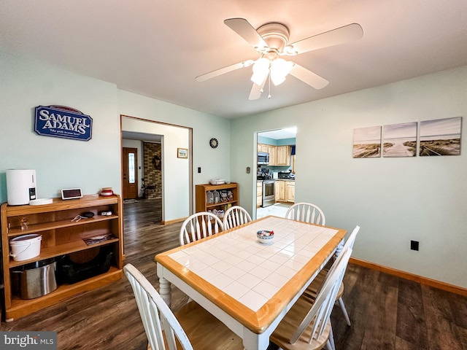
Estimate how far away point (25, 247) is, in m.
1.696
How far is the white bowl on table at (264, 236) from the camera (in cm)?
146.9
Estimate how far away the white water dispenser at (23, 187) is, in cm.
167.2
